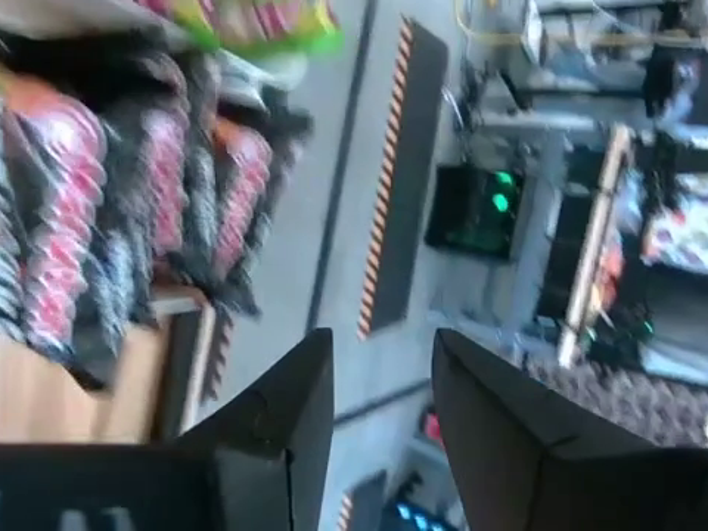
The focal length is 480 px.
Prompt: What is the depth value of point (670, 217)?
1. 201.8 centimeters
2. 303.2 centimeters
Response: 2. 303.2 centimeters

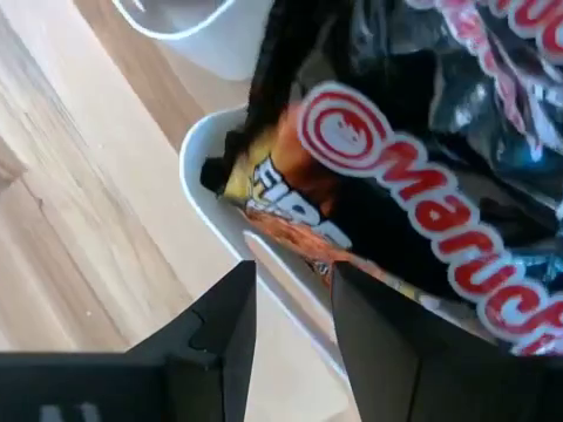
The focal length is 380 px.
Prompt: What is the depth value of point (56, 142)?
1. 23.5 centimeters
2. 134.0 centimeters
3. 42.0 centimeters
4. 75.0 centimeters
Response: 1. 23.5 centimeters

